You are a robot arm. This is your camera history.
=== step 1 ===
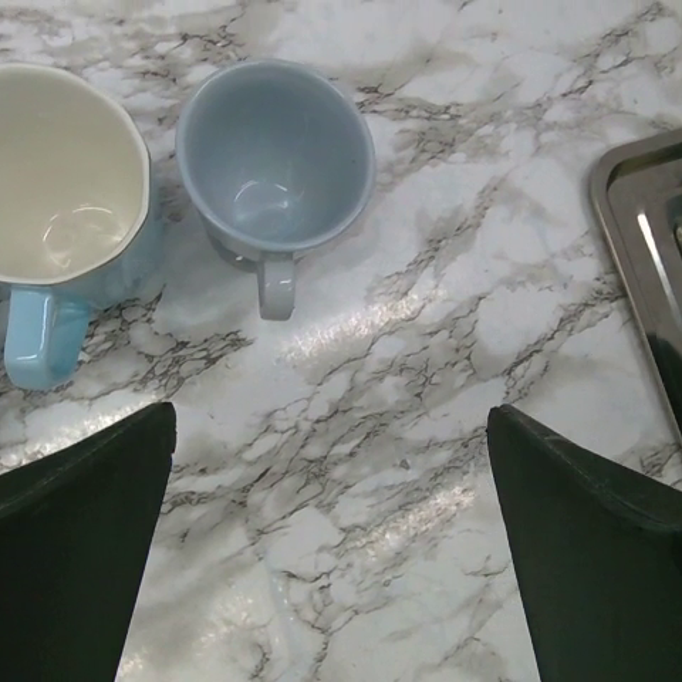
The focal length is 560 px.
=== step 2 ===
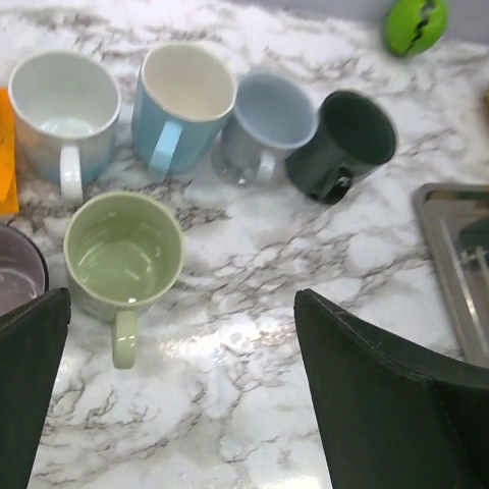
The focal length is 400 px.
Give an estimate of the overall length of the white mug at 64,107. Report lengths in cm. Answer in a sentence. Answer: The overall length of the white mug at 64,107 works out to 11.1cm.
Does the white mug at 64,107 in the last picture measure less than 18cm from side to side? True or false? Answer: True.
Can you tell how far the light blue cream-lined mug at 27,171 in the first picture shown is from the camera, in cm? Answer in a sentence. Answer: The range from the camera to the light blue cream-lined mug at 27,171 in the first picture shown is 23.7cm.
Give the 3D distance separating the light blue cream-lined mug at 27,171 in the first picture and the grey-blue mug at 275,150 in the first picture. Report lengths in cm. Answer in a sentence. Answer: The light blue cream-lined mug at 27,171 in the first picture and the grey-blue mug at 275,150 in the first picture sit about 11.1cm from each other.
